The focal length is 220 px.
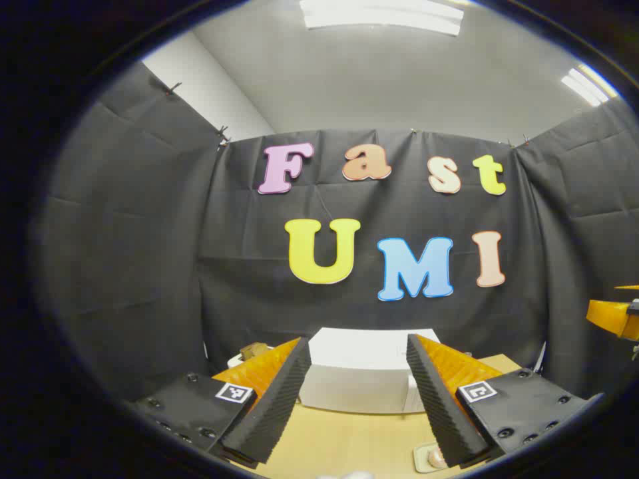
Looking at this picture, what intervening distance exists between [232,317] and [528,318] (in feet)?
5.017

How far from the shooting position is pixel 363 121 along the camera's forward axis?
93.73 inches

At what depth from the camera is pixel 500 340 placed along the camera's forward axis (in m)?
0.659

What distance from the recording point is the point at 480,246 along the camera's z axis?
81.5 cm

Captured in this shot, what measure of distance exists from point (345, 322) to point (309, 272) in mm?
302

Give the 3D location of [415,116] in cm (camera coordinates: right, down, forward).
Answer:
(111.6, -178.9, 206.9)

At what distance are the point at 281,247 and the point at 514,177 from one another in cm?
142.8

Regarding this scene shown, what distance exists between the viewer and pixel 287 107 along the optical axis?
93.90 inches

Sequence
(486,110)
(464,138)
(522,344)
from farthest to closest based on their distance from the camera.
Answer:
(486,110) → (464,138) → (522,344)

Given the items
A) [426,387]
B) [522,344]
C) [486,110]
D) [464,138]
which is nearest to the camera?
[426,387]

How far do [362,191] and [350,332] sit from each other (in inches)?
28.65

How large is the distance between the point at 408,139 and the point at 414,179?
0.333 m

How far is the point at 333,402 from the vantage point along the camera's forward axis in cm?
45.7

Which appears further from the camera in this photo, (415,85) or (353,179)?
(415,85)

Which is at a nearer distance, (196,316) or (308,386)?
(308,386)

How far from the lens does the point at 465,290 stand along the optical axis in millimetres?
788

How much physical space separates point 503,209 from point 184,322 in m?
1.786

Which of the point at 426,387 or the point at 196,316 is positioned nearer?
the point at 426,387

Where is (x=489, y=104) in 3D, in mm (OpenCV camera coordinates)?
(1877, -1877, 1389)

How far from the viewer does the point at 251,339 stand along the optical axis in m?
0.909

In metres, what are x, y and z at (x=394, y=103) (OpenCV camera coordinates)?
(0.814, -1.908, 1.981)

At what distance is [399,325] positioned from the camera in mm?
827

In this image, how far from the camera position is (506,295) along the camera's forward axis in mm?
714
